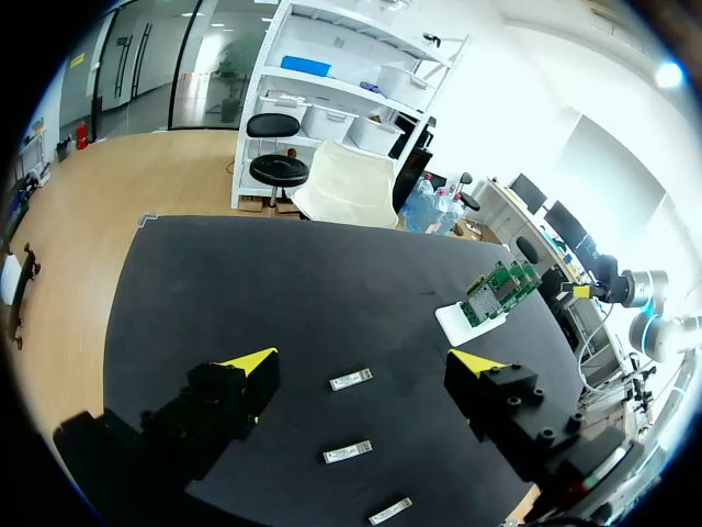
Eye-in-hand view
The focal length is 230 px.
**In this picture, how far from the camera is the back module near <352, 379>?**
The camera is separated from the back module near <352, 379> by 0.26 m.

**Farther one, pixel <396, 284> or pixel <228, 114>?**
Between pixel <396, 284> and pixel <228, 114>, the greater distance from the camera belongs to pixel <228, 114>.

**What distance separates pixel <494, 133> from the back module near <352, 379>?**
From pixel <494, 133> to the back module near <352, 379> it is 3.04 m.

